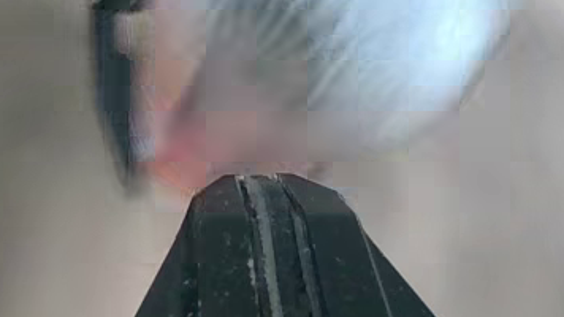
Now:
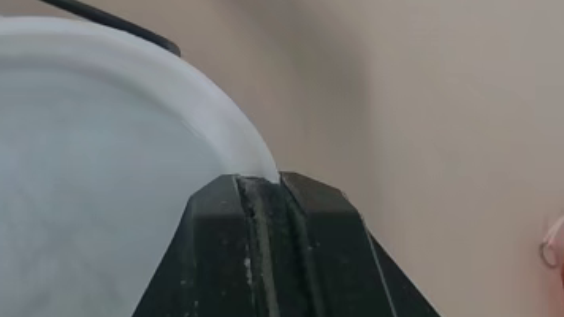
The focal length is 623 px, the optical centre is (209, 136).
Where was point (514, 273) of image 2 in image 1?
out of view
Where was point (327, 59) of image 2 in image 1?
[530, 34]
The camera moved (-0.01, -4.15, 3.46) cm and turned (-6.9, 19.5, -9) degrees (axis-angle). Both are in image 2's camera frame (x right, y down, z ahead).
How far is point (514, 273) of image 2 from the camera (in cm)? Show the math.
Match in image 1: out of view, so can't triangulate
Depth by eye ~ 37.3 cm
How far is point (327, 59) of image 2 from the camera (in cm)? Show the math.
Match in image 1: (530, 34)
Lens distortion: small
With the camera's turn undone = (530, 34) rotated by (6.9, -19.5, 9) degrees = (314, 2)
Parallax in y = 2 - 59 = -57 px
Pixels from centre = 2 - 136 = -134 px
Depth = (focal length * move down - pixels from centre * move ahead) / parallax = (623 * (-4.15) - (-134) * 3.46) / (-57) = (-2585.45 - (-463.64)) / (-57) = -2121.81 / (-57) = 37.2 cm
